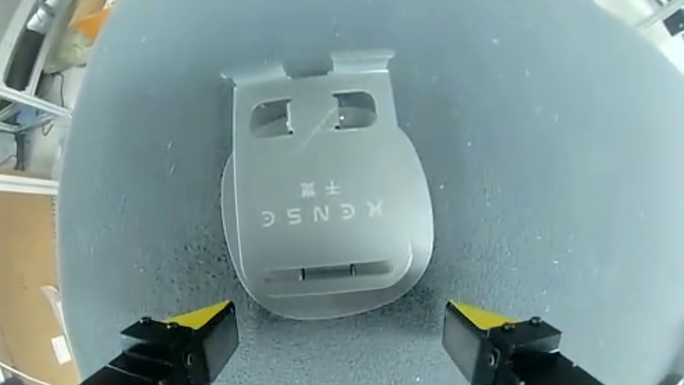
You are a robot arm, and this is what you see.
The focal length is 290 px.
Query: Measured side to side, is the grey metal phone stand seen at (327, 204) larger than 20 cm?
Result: No
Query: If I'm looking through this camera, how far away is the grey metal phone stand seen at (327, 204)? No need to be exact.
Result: 10 cm
